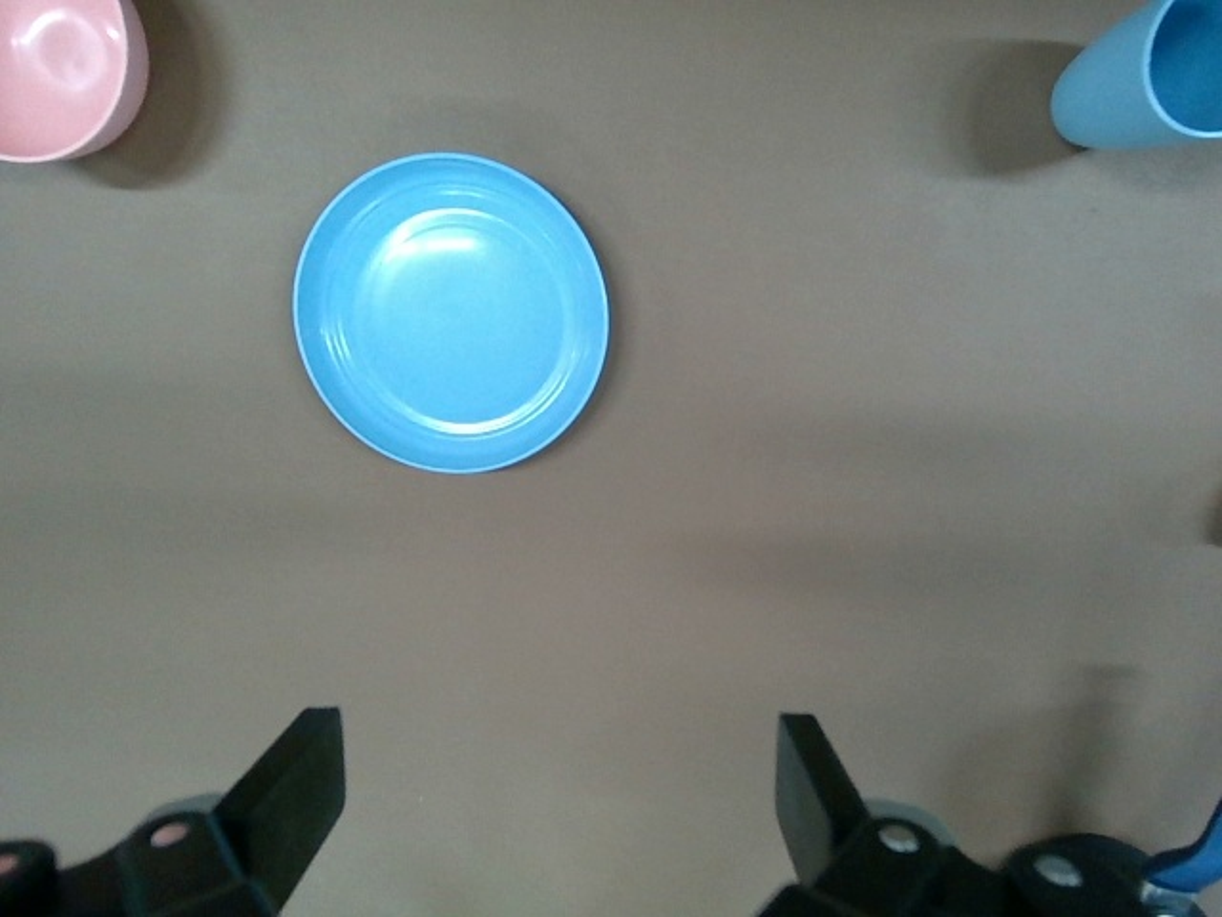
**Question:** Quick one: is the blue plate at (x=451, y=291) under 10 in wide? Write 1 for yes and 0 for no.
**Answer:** 1

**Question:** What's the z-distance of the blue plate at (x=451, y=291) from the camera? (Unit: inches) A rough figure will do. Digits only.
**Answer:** 19

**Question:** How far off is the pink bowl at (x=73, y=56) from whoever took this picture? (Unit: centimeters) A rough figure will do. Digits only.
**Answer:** 44

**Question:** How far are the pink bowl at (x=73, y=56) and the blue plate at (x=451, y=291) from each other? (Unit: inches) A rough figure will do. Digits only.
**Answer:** 10

